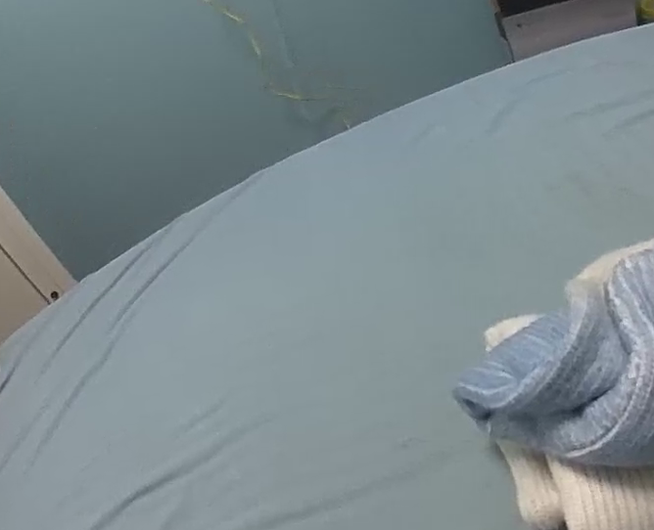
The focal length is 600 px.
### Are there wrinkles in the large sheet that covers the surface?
Yes, the sheet has several wrinkles in it.

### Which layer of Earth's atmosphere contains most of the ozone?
The stratosphere

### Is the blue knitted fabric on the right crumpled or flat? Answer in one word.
Crumpled

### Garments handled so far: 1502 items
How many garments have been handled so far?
So far, 1502 garments have been handled.

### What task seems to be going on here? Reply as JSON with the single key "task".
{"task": "handling or tidying knitted clothes on a sheet-covered surface"}

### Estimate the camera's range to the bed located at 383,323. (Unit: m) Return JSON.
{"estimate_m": 0.640}

